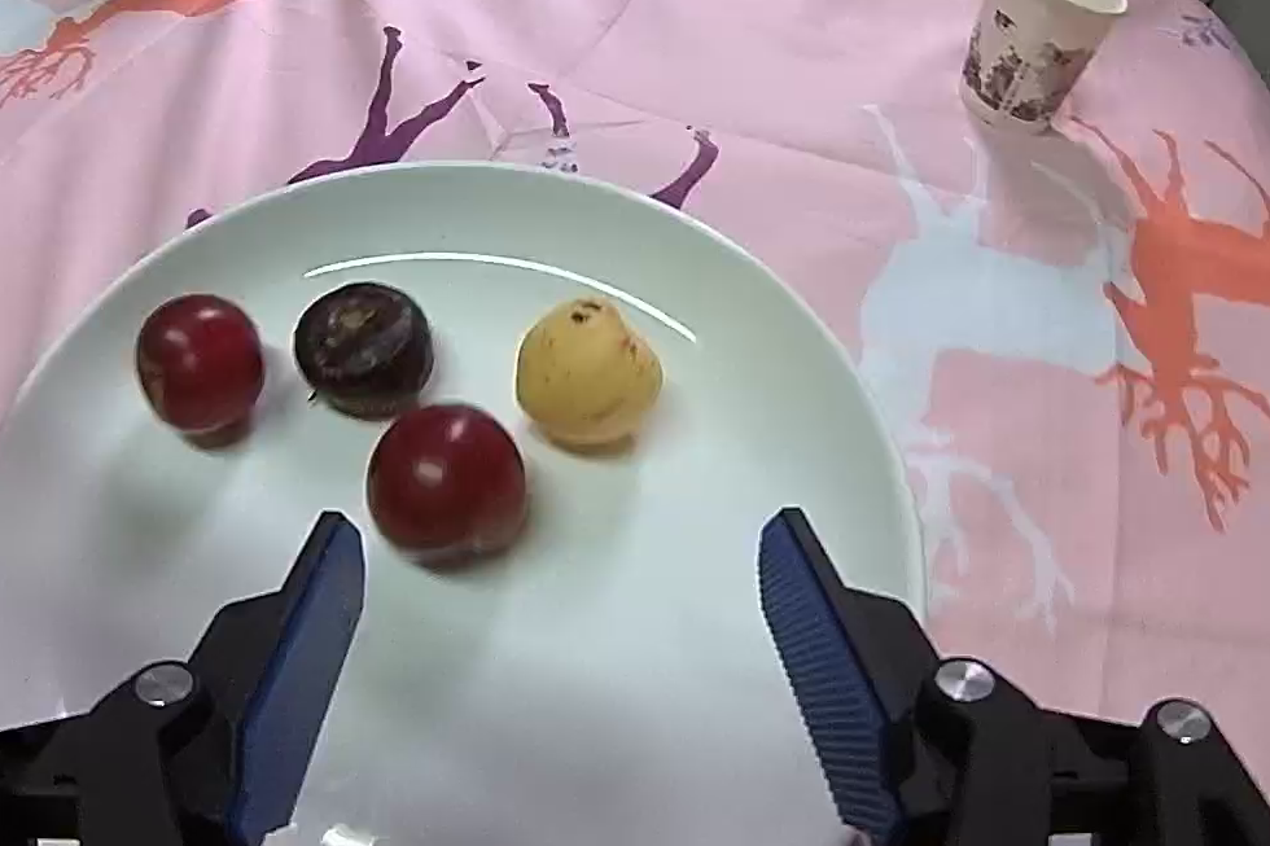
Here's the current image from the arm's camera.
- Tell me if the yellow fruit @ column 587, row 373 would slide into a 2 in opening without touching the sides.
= Yes
